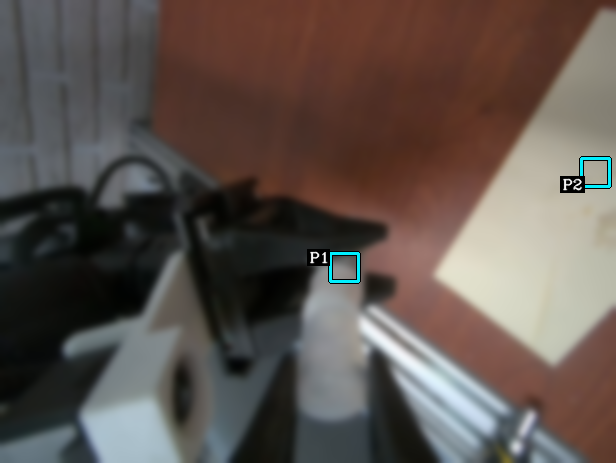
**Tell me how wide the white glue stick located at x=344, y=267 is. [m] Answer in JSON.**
{"value_m": 0.021}

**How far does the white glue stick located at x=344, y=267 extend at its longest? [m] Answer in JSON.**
{"value_m": 0.064}

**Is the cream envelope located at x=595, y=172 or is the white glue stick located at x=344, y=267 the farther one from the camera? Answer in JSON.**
{"value": "cream envelope"}

